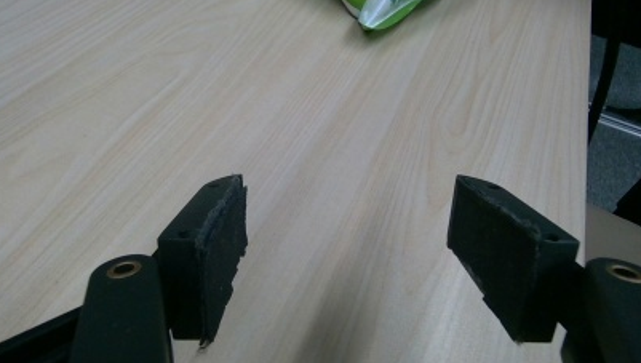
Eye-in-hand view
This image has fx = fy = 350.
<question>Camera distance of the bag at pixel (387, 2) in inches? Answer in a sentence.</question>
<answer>From the viewpoint of this photo, the bag at pixel (387, 2) is 9.0 in away.</answer>
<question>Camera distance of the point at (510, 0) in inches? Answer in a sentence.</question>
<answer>From the viewpoint of this photo, the point at (510, 0) is 10.9 in away.</answer>
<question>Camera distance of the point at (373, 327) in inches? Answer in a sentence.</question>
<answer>From the viewpoint of this photo, the point at (373, 327) is 5.3 in away.</answer>
